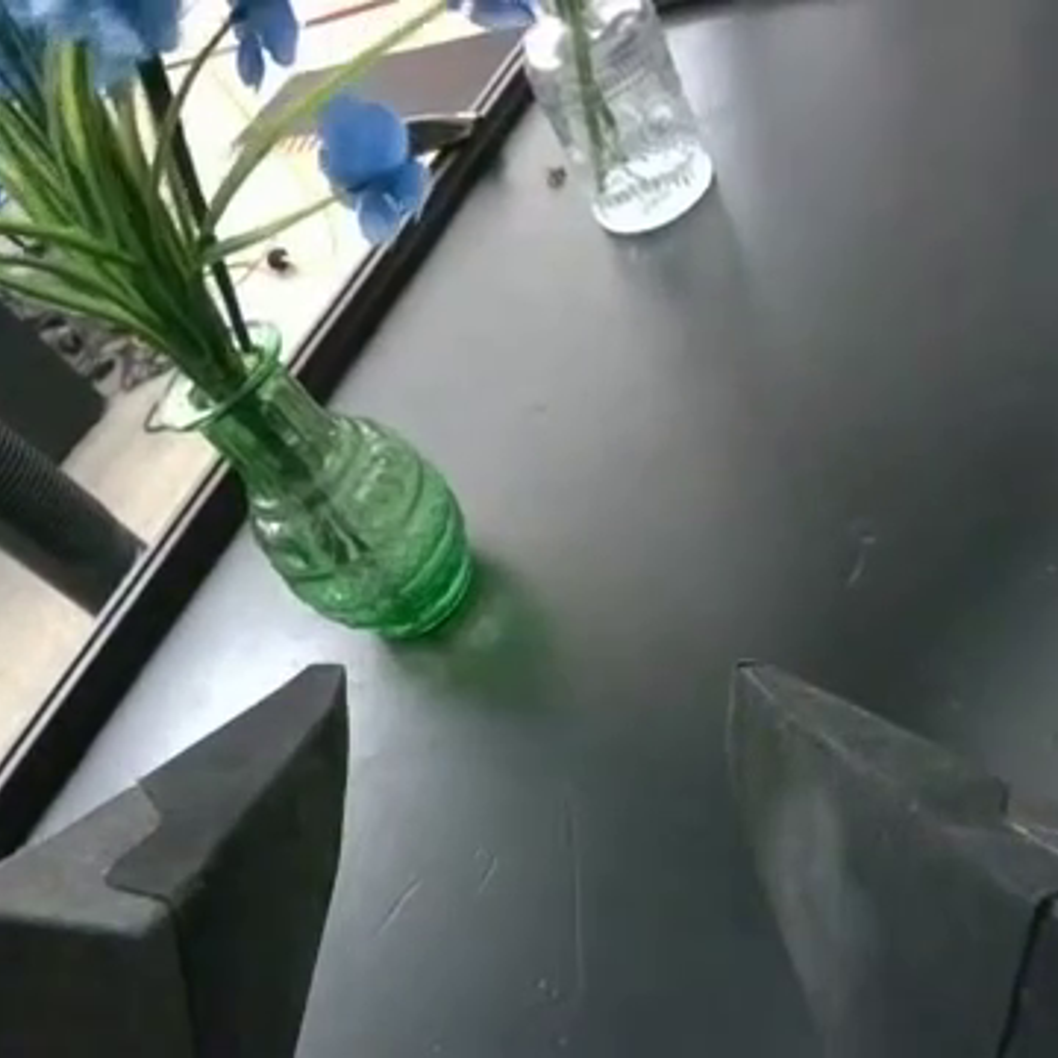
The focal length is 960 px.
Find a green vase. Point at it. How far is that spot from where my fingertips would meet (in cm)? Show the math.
Where the fingertips would meet: pixel (543, 704), depth ≈ 11.0 cm
Green vase: pixel (360, 527), depth ≈ 34.5 cm
Ahead = object depth − fingertip depth = 34.5 − 11.0 = 23.5 cm
Right of the fingertips ≈ -4.5 cm
Down from the fingertips ≈ -2.3 cm
Straight-line distance = √(ahead² + right² + down²) = √(23.5² + (-4.5)² + (-2.3)²) = 24.0 cm
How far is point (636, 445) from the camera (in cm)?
39.5
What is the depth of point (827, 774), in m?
0.082
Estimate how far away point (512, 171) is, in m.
0.586
